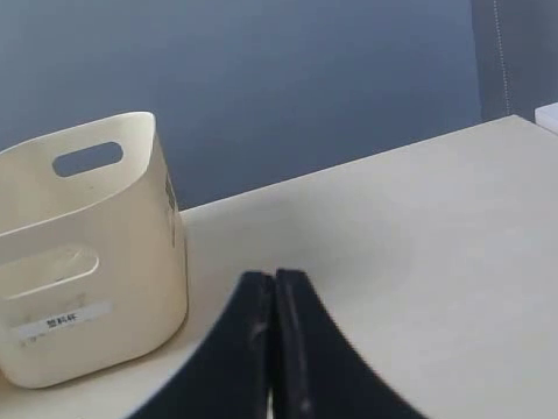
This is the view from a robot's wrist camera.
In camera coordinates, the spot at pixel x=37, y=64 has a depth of 885 millimeters.
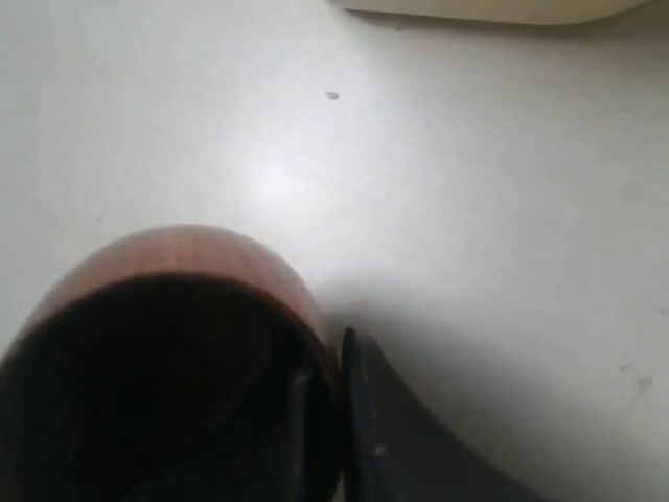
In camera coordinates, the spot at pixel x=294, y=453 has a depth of 70 millimeters.
